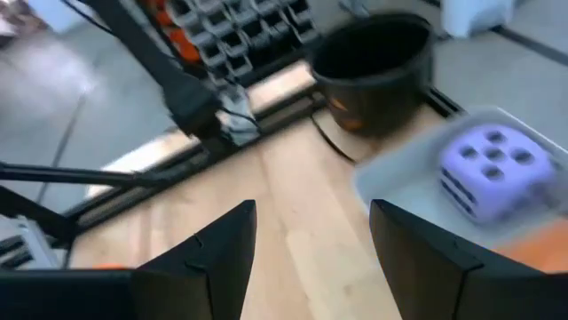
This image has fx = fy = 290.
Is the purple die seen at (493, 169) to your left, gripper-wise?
no
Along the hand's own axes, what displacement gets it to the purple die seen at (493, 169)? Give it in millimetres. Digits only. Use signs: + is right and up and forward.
199, -52, 170
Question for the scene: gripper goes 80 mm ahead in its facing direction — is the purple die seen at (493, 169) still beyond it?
yes
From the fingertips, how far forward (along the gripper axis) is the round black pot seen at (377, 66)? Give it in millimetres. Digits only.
403
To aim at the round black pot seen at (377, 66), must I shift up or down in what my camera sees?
up
